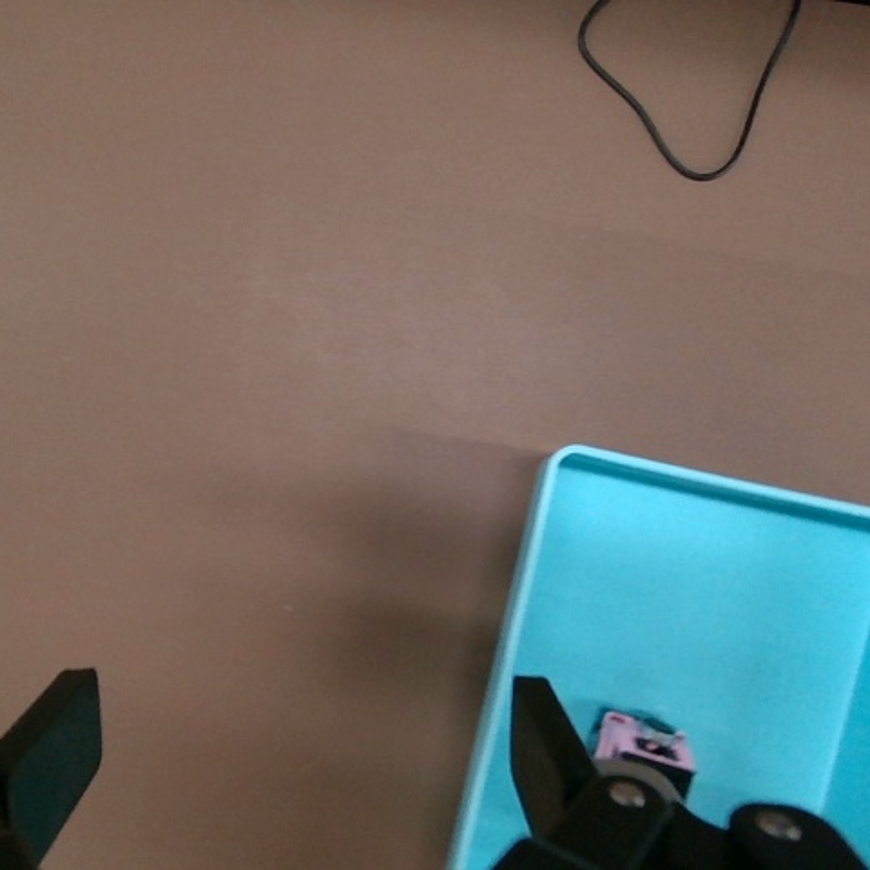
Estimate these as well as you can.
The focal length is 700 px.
To bring the tool in line with the turquoise bin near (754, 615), nudge it right.
Measured along the approach axis, the fingertips are short of the turquoise bin by 26.7 cm.
